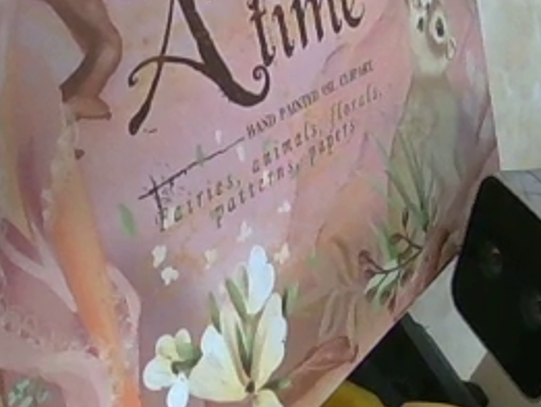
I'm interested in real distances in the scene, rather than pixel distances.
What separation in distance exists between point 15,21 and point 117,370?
5.2 centimetres

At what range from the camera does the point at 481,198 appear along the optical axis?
8.22 inches

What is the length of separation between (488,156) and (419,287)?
0.051 metres

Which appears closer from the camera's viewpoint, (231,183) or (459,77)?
(231,183)

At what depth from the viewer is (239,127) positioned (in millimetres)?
142

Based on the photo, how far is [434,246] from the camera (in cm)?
20.6

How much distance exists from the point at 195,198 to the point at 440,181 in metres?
0.092

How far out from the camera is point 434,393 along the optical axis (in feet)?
0.722

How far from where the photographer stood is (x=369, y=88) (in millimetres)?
179

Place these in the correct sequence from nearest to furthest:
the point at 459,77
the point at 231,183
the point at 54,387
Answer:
the point at 54,387
the point at 231,183
the point at 459,77

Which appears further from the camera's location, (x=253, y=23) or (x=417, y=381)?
(x=417, y=381)

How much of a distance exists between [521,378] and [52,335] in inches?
4.94

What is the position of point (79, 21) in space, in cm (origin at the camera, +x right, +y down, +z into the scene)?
(-2.7, -2.5, 11.0)

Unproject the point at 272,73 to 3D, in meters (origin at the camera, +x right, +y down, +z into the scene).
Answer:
(0.000, -0.024, 0.150)

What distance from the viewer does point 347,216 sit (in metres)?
0.174

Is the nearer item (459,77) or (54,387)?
(54,387)

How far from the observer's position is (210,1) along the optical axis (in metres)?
0.135

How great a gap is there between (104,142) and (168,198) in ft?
0.053

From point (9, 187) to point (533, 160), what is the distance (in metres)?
0.458

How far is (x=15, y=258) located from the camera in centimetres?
10.3

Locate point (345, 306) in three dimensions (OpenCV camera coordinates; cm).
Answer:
(1.5, 2.1, 17.3)

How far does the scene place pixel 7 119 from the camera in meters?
0.101

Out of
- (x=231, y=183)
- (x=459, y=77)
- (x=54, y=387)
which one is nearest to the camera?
(x=54, y=387)
